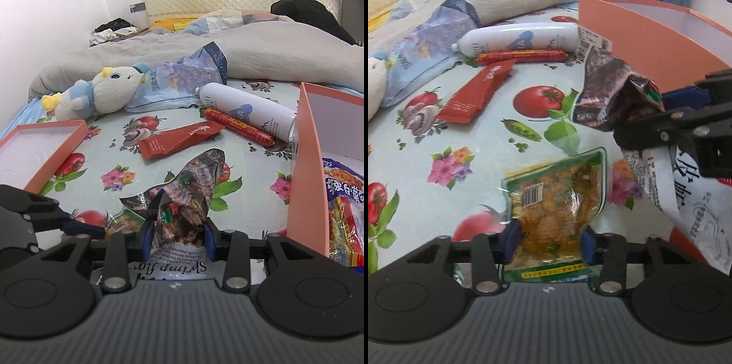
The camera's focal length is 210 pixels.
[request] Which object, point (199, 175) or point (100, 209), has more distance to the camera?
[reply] point (100, 209)
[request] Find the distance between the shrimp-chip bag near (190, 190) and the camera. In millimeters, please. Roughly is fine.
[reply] 136
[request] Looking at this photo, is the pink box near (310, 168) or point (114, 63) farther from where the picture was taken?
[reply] point (114, 63)
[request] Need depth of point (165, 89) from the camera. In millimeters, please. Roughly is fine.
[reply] 448
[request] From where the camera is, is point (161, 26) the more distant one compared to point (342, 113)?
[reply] Yep
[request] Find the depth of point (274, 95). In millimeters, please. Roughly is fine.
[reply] 444
